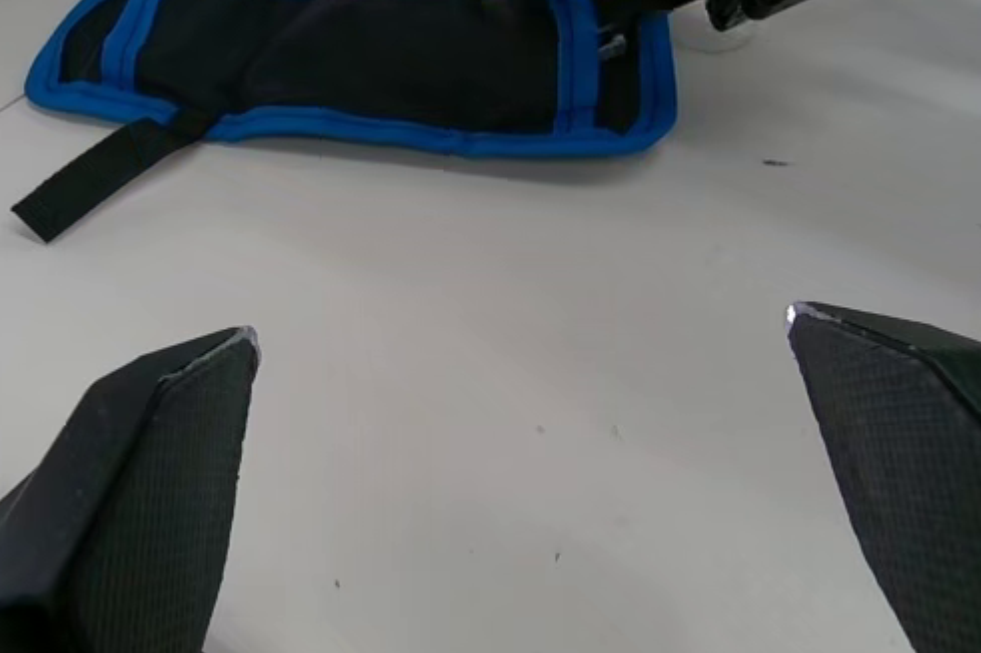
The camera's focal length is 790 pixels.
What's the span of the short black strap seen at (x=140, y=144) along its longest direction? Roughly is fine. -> 0.06 m
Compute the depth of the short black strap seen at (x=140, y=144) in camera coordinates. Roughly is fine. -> 0.25 m
